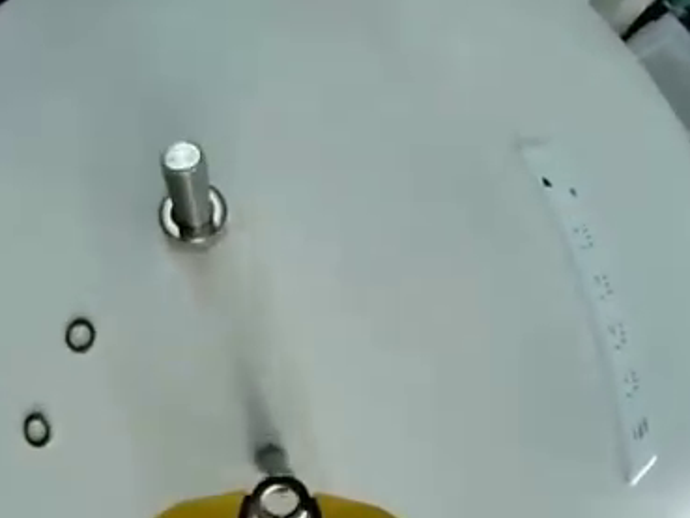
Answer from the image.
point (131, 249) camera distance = 19.3 centimetres
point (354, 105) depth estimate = 27.0 centimetres
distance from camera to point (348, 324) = 20.9 centimetres
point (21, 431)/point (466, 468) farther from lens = point (466, 468)
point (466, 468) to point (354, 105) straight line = 24.4 centimetres
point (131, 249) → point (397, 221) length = 15.4 centimetres
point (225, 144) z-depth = 23.2 centimetres
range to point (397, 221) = 24.1 centimetres
